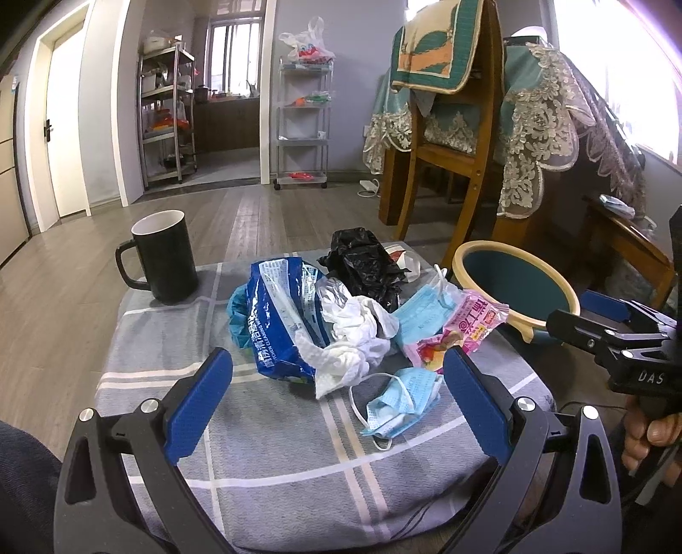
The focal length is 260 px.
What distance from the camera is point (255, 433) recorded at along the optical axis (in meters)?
0.195

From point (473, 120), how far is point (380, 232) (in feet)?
2.074

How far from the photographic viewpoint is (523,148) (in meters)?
0.402

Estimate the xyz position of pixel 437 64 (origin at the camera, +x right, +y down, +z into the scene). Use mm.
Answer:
(250, -543, 462)

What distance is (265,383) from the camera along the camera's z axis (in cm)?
24.2

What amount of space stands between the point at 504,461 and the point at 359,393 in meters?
0.205

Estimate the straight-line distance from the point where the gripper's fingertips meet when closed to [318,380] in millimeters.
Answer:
85

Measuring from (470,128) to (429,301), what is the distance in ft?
1.954

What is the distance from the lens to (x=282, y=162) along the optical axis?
1.639 metres

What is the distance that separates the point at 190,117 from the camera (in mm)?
1929

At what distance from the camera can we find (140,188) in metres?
1.635

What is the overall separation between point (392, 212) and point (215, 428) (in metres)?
1.115

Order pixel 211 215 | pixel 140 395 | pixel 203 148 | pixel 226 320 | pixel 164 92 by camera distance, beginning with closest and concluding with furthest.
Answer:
pixel 140 395 < pixel 226 320 < pixel 211 215 < pixel 164 92 < pixel 203 148

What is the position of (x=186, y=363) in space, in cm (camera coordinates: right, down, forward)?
(-16.7, 9.2, 24.4)

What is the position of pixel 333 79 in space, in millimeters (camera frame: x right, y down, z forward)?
(-33, -1296, 1340)

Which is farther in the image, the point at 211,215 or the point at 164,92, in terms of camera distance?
the point at 164,92

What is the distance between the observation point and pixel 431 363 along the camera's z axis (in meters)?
0.252

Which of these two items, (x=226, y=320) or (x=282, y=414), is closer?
(x=282, y=414)

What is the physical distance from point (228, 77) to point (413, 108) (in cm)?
372.7

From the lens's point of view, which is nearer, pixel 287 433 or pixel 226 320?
pixel 287 433

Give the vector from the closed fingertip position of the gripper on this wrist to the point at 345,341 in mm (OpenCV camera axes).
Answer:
(6, 17, 82)

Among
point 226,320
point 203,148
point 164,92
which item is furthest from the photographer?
point 203,148

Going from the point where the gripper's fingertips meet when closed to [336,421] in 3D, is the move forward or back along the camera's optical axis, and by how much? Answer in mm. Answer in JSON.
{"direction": "forward", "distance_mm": 83}

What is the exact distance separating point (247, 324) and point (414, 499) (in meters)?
0.225

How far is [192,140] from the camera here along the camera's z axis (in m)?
2.076

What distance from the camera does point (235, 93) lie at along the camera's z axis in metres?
2.939

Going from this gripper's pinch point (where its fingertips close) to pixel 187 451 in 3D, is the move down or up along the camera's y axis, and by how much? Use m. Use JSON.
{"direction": "down", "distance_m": 0.021}
